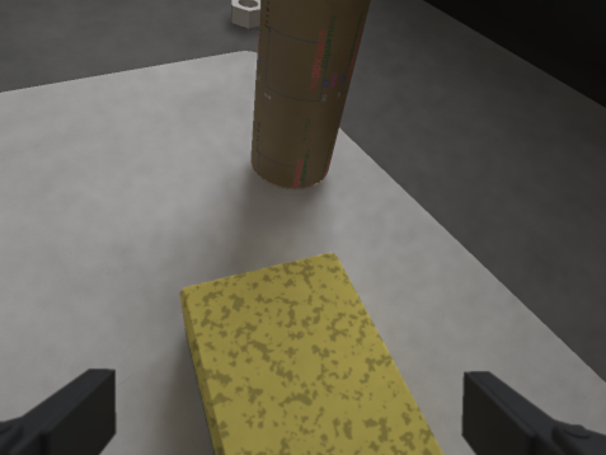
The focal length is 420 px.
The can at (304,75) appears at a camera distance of 8.2 in.
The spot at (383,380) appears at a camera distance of 6.3 in.
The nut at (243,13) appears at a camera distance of 16.1 in.
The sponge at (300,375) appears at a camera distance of 6.2 in.
